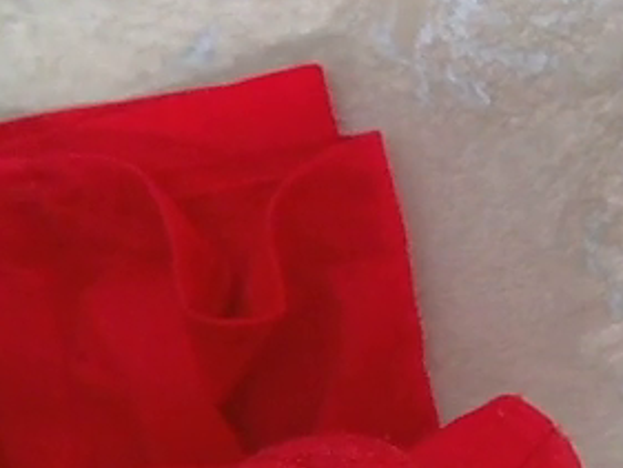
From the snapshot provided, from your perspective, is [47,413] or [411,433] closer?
[411,433]

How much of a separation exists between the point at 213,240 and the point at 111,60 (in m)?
0.045

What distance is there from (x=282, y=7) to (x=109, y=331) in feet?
0.238

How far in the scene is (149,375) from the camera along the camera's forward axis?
17.3cm

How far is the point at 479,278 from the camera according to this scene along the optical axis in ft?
0.547

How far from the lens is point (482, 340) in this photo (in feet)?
0.548

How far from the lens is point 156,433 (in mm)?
171

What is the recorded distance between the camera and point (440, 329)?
0.556ft

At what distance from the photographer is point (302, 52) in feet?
0.573

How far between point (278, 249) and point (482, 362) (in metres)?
0.045

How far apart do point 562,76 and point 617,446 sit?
0.071 meters

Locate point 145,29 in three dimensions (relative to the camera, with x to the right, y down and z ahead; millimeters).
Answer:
(-33, -41, 184)

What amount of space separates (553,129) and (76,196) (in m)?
0.094

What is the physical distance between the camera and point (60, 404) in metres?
0.180

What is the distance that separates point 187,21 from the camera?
0.596ft

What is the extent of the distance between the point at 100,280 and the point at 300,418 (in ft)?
0.163

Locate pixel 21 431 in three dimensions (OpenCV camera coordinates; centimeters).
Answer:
(-5.9, 4.0, 18.1)

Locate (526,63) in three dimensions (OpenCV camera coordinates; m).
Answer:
(0.040, -0.032, 0.162)

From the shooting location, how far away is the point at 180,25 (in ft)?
0.598
